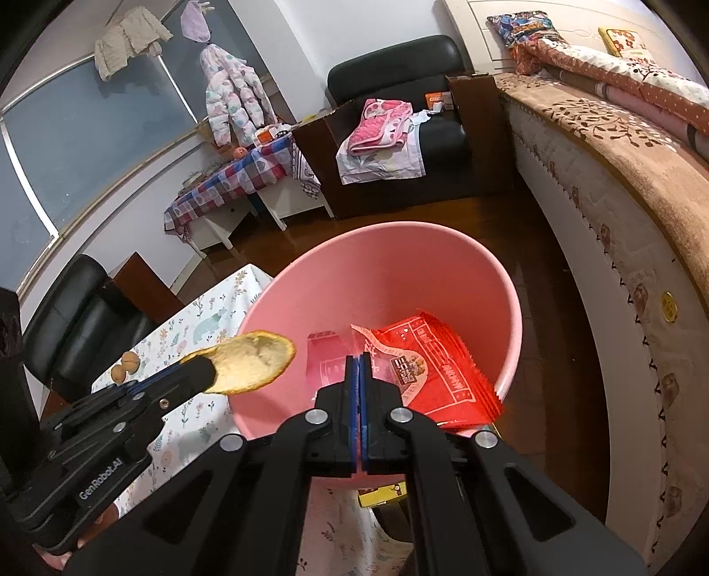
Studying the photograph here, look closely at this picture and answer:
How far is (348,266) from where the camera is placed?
0.915ft

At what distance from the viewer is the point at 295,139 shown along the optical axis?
107.8cm

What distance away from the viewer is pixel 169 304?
1.030 meters

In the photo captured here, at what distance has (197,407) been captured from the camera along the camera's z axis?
23.6cm

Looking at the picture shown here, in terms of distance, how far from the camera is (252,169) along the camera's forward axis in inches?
49.17

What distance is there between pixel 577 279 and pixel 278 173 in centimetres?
134.1

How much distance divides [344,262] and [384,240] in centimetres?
4.7

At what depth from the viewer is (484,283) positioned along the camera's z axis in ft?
0.622

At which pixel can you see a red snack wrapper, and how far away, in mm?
[434, 363], 130 mm

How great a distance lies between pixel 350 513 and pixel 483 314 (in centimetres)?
23.7

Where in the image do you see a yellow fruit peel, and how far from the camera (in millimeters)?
(255, 363), 134 millimeters

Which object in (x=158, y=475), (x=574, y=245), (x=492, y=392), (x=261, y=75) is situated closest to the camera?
(x=492, y=392)

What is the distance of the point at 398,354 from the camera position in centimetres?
14.3

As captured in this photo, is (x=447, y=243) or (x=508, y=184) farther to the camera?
(x=508, y=184)

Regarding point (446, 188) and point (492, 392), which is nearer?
point (492, 392)

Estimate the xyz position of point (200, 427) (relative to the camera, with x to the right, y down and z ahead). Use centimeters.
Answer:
(-15.4, 13.5, 21.6)

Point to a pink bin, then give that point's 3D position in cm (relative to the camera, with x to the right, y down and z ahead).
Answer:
[399,265], at (4.4, -2.6, 27.0)

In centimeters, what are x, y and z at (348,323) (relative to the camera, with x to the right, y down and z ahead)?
(-0.9, 3.6, 31.4)

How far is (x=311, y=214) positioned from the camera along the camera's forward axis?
5.276 ft

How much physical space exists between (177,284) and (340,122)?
1.633 metres
